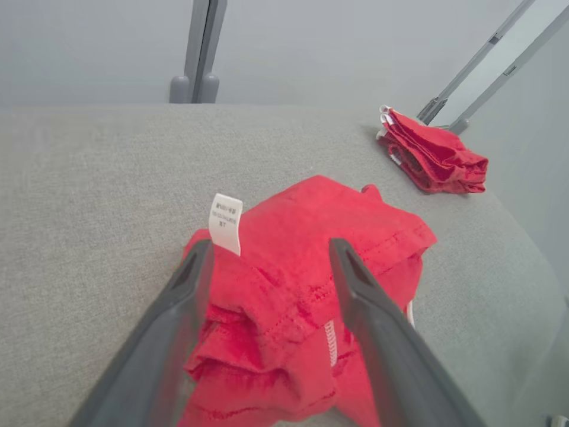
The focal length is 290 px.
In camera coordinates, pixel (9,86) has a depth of 45.4 centimetres.
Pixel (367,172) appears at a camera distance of 41.0 centimetres.
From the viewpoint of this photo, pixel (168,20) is 49.9 centimetres away.
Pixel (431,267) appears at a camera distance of 34.8 centimetres.
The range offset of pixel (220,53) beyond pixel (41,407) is 46.3 centimetres.
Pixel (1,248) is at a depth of 19.3 centimetres.
